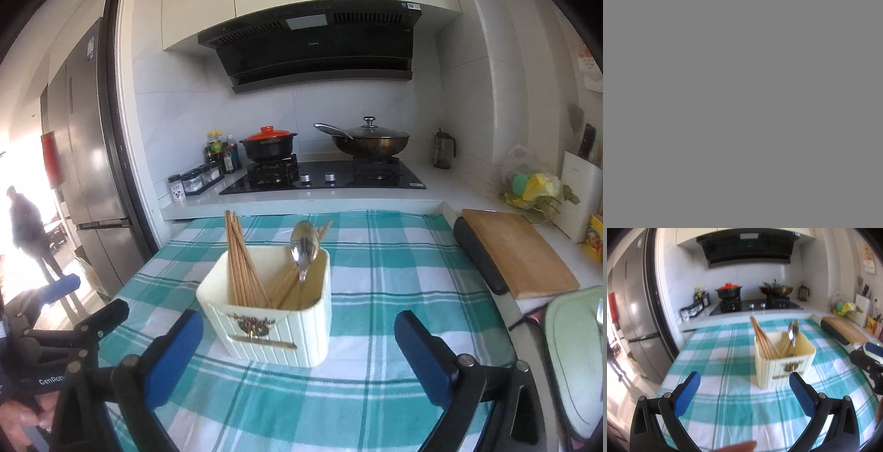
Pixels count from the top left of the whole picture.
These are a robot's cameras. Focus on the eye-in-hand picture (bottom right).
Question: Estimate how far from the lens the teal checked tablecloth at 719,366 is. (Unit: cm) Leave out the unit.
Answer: 40.4

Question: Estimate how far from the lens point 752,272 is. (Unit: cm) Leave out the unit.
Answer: 100.0

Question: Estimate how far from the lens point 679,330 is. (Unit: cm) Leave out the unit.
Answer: 72.2

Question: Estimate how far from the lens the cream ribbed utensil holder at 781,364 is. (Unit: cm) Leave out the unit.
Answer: 23.5

